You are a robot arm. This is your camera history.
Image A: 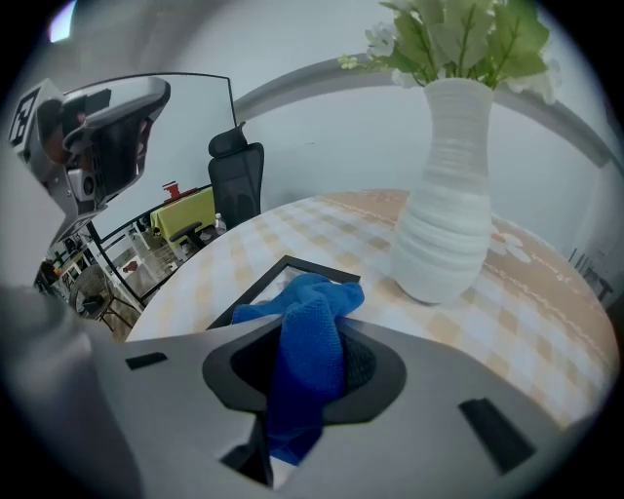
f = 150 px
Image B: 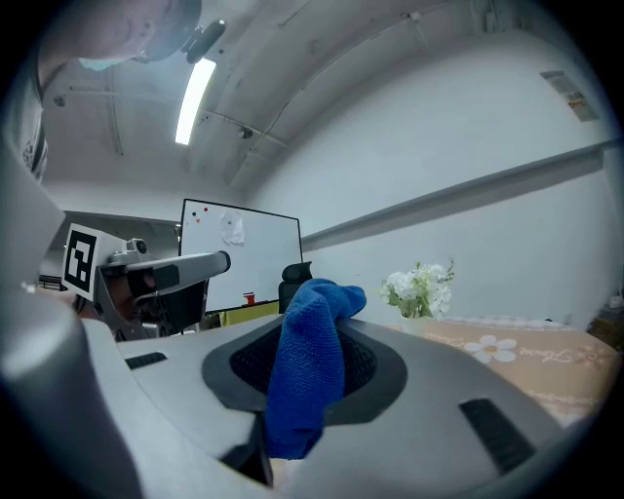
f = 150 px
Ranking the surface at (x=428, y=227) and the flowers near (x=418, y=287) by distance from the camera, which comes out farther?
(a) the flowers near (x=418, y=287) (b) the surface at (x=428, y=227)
(b) the surface at (x=428, y=227)
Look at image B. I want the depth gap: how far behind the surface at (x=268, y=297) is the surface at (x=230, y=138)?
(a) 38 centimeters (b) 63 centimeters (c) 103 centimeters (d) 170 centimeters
(b) 63 centimeters
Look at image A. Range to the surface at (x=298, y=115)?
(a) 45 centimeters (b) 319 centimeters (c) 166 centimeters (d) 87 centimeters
(d) 87 centimeters
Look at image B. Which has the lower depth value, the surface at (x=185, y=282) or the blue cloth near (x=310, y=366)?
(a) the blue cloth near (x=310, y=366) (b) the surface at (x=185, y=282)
(a) the blue cloth near (x=310, y=366)
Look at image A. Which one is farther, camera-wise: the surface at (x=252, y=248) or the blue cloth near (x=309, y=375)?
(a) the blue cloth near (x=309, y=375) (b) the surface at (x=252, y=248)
(b) the surface at (x=252, y=248)
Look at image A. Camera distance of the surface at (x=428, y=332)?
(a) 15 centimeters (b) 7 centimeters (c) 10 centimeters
(c) 10 centimeters
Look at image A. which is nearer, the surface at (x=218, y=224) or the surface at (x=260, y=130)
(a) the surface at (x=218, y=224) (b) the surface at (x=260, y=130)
(a) the surface at (x=218, y=224)
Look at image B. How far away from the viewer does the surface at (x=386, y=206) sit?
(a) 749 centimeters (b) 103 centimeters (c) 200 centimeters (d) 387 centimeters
(b) 103 centimeters
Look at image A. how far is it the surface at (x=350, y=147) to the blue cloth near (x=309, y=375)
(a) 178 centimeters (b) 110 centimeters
(b) 110 centimeters
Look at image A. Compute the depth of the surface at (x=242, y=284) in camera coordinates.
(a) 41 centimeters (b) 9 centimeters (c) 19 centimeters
(c) 19 centimeters
